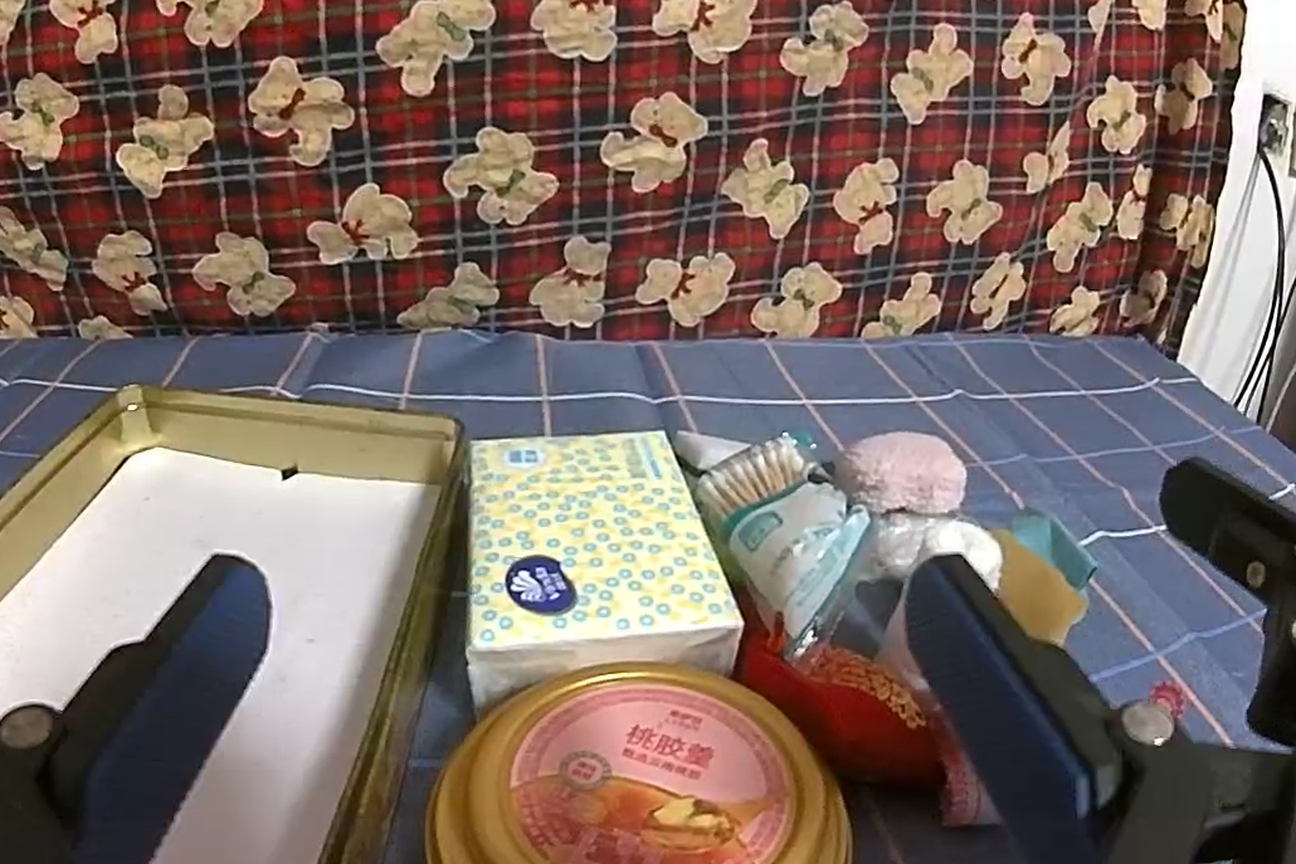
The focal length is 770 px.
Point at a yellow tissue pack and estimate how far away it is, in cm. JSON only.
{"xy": [589, 546], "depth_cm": 27.3}
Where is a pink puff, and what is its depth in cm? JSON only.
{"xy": [890, 472], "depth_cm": 35.5}
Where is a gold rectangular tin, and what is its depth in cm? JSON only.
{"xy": [357, 444], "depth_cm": 36.9}
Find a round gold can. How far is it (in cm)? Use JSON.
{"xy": [638, 841], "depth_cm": 16.2}
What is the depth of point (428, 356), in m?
0.530
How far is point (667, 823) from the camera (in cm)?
16.8
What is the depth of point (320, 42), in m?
0.452
